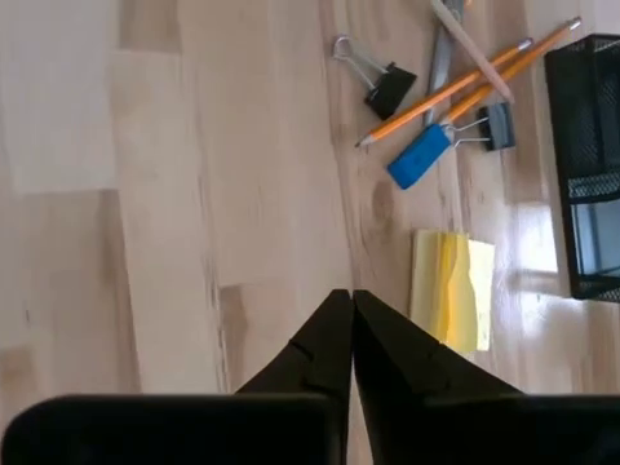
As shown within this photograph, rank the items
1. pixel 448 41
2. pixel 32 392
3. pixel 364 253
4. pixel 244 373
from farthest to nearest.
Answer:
pixel 448 41 > pixel 364 253 > pixel 244 373 > pixel 32 392

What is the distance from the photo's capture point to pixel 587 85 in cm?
32.3

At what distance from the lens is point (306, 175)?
0.815 ft

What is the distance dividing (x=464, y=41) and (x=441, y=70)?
0.087ft

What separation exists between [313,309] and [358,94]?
0.444 feet

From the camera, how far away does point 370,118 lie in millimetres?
266

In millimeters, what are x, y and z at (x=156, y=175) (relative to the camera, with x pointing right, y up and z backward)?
(-78, 29, -216)

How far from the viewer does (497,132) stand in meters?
0.300

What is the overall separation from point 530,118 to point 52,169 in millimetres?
326

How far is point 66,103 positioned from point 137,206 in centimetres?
5.7

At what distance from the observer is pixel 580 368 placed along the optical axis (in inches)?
13.72

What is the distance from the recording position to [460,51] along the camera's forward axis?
29.9cm

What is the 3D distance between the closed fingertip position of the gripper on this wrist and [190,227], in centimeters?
13.7

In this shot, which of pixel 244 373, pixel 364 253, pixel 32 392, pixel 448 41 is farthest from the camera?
pixel 448 41

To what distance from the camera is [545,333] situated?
331 millimetres

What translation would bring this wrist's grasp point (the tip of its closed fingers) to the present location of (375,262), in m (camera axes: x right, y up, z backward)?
(0.029, 0.000, -0.157)

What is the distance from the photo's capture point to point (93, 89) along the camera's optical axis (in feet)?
0.671

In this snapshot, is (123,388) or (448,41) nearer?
(123,388)

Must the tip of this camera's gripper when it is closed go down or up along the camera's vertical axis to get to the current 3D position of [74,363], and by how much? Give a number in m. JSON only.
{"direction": "down", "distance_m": 0.043}

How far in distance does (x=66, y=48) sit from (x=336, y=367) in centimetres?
21.0

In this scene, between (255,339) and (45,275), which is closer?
(45,275)

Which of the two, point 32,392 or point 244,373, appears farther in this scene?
point 244,373

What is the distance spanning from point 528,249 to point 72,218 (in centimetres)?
30.9

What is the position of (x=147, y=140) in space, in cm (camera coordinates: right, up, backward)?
(-8.2, 4.7, -21.4)

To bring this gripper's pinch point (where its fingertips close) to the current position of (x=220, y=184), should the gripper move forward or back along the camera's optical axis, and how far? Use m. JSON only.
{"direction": "forward", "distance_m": 0.119}

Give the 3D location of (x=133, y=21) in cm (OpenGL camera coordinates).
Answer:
(-8.9, 10.6, -21.2)

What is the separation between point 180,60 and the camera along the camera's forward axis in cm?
22.1
